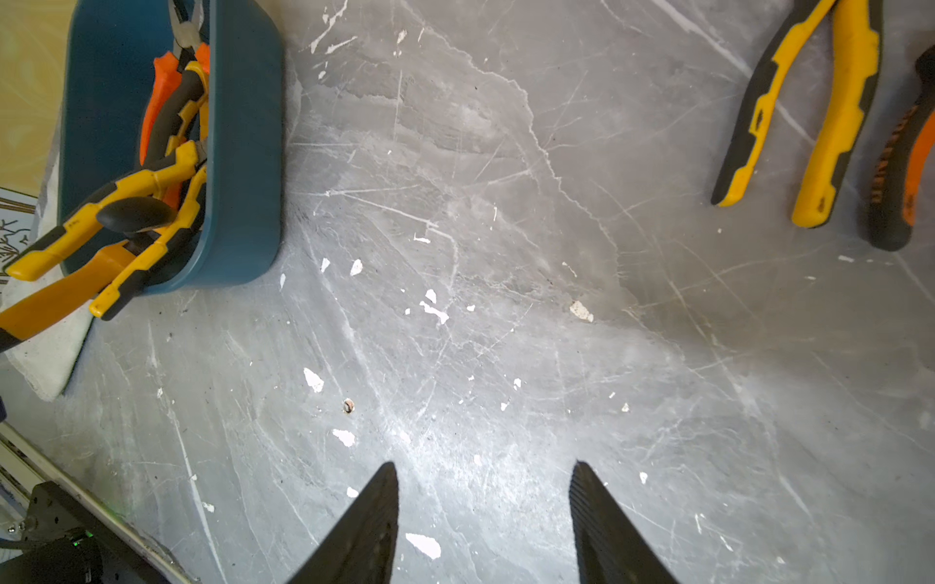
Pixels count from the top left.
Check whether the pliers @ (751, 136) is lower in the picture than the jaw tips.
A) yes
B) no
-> B
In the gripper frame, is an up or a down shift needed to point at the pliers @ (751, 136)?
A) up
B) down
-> A
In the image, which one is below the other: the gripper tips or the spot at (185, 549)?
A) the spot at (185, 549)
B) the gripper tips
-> A
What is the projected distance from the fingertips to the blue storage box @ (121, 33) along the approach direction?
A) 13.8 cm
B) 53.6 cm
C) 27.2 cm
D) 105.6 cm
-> C
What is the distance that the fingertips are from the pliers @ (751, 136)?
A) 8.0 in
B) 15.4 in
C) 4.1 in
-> A
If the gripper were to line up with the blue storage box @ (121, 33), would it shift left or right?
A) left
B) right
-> A
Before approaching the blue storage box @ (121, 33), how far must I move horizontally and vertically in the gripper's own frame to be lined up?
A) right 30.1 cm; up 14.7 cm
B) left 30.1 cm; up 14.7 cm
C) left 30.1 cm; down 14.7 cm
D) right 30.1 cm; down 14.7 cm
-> B
